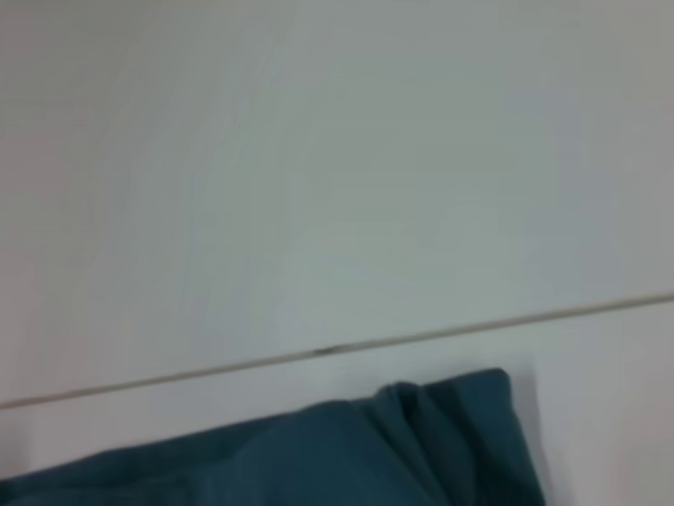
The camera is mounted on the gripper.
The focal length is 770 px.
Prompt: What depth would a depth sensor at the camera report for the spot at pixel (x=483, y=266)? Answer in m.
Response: 0.317 meters

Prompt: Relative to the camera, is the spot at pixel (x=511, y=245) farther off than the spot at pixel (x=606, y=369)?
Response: yes

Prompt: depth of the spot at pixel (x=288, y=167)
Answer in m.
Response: 0.390 meters

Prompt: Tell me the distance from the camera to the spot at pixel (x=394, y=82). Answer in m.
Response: 0.408 meters

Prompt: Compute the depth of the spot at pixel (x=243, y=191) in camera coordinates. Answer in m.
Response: 0.388 meters

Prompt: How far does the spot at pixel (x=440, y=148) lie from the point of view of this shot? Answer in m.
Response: 0.368 meters

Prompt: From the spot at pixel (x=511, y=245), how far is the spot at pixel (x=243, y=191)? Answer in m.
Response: 0.140 meters

